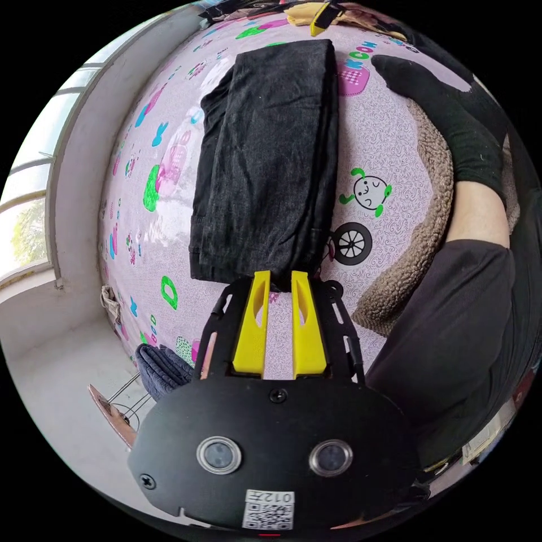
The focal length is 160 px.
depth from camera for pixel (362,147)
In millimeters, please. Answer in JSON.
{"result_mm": 150}
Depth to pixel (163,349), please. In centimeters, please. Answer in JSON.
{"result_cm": 45.6}
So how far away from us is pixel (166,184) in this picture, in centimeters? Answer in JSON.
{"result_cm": 30.5}
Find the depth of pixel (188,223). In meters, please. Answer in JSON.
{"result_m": 0.294}
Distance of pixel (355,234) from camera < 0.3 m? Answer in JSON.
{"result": true}
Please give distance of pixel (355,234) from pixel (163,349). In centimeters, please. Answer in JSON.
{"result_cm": 65.3}
